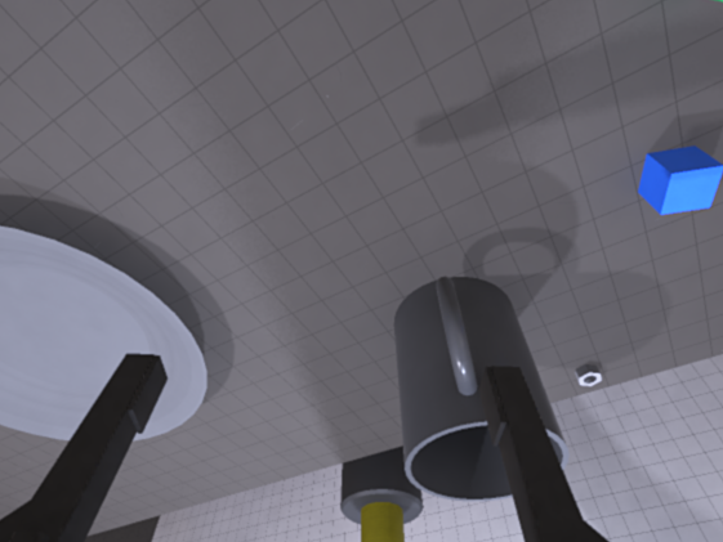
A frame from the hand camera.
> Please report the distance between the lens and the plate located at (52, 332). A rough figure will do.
The plate located at (52, 332) sits about 33 cm away.
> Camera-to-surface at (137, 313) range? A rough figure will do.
About 31 cm.
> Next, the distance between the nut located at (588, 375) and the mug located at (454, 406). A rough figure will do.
~18 cm
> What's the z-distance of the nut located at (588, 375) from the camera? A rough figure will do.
Looks like 35 cm.
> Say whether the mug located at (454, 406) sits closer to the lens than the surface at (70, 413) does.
Yes
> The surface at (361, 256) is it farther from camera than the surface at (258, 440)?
No
